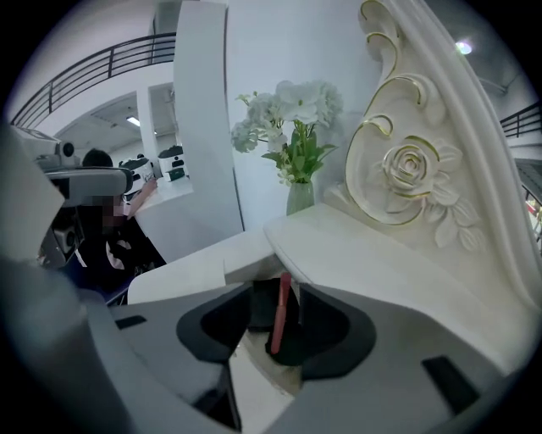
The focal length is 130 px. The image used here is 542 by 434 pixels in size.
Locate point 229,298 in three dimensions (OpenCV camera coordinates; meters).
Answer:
(-0.026, 0.048, 0.069)

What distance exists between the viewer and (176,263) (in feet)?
0.775

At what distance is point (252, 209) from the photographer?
66.2 cm

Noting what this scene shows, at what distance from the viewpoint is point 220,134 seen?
1.863 feet

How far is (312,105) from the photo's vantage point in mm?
90

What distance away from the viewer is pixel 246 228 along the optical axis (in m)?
0.884

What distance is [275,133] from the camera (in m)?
0.113

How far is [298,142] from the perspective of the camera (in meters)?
0.158

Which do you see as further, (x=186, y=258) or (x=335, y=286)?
(x=186, y=258)

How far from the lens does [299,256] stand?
13.4 centimetres

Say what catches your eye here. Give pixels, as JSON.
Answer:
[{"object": "thin red makeup pencil", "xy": [280, 313]}]

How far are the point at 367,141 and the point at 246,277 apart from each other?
0.238 meters

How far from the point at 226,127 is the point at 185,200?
0.452 metres

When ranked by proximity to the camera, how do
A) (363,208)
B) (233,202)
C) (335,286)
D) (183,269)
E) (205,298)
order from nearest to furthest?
(205,298) < (335,286) < (363,208) < (183,269) < (233,202)

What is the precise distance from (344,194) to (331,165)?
3.18 inches

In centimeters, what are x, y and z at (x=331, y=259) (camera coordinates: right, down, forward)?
(6.3, 4.2, 12.6)

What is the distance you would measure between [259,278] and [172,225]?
72.9cm

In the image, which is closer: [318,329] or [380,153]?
[318,329]
